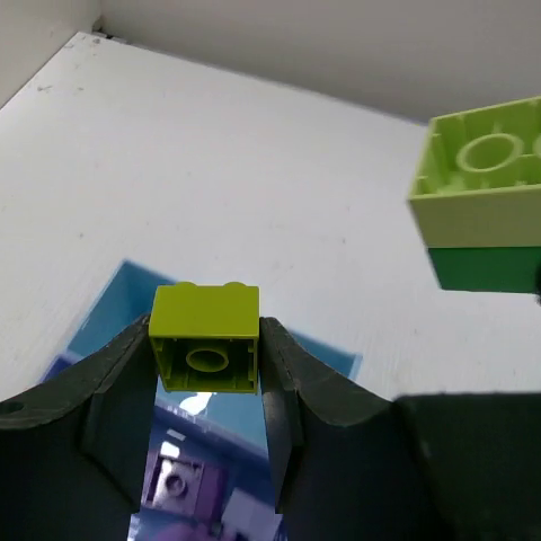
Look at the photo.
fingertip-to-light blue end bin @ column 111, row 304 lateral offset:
left 0.069 m
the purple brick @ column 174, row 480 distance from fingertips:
0.167 m
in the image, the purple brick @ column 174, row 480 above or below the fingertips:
below
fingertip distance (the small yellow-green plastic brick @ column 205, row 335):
0.025 m
